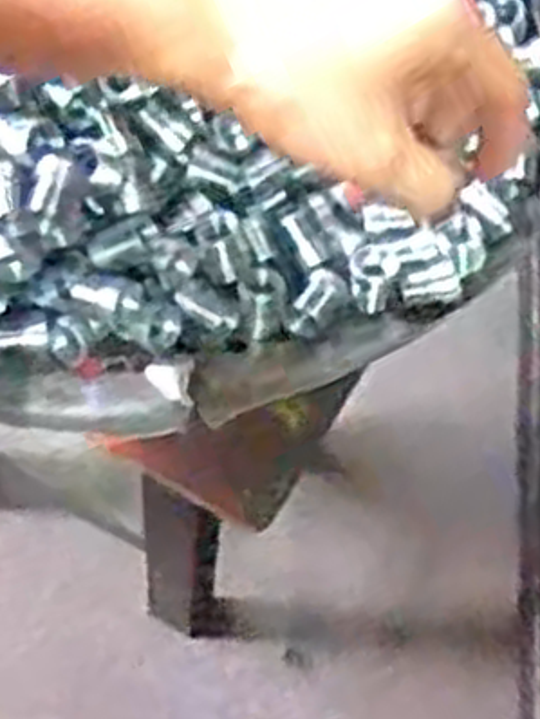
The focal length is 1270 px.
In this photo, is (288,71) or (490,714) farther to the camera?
(490,714)

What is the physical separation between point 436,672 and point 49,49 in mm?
777

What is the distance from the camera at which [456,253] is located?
1.739ft

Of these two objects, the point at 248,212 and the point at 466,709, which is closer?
the point at 248,212

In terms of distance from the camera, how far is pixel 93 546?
1030 mm

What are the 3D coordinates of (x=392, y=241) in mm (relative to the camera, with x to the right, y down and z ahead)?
(51, -49, 533)

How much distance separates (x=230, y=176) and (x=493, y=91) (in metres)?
0.14

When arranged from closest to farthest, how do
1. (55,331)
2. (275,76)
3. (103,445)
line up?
(275,76) → (55,331) → (103,445)

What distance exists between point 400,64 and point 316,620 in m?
0.74

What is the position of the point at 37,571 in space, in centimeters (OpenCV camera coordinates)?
(-19.1, 17.4, 102.9)

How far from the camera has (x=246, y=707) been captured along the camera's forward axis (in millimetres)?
991

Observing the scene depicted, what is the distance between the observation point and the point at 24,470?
97.7cm

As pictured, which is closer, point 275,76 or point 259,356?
point 275,76

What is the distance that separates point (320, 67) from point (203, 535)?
2.127 ft

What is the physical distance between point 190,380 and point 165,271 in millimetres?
48

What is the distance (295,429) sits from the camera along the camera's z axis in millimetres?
1040

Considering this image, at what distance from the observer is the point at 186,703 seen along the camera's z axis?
3.263 feet

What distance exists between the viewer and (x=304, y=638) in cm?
105.4

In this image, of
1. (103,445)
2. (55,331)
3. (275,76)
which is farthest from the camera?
(103,445)

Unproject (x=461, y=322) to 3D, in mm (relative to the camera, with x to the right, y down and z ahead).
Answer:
(169, -33, 1145)

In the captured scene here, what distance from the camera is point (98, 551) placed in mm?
1025

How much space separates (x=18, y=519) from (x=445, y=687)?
37.0 cm

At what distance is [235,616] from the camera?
1059 mm
